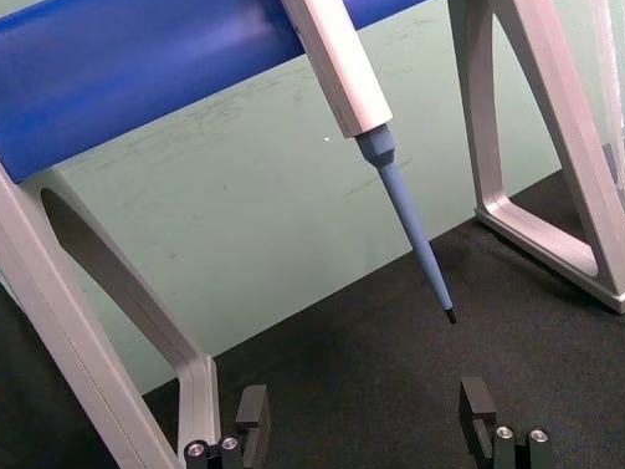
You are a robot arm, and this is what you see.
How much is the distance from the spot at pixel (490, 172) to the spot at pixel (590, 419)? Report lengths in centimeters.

about 20.7 centimeters

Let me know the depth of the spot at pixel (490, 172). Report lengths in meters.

about 0.388 meters

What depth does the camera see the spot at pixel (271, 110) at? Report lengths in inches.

about 25.9 inches

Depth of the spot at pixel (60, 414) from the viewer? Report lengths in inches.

about 24.0 inches

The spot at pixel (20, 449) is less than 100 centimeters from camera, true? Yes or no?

yes

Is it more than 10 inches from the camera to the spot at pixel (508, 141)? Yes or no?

yes

